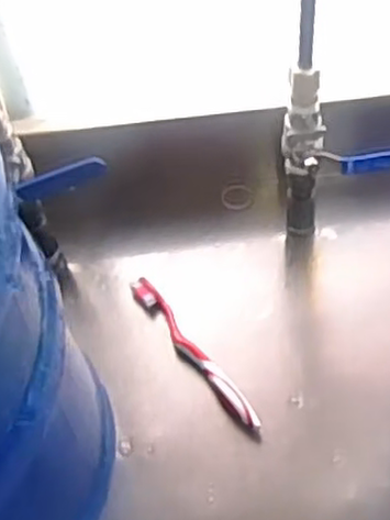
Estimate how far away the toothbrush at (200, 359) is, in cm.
66.6
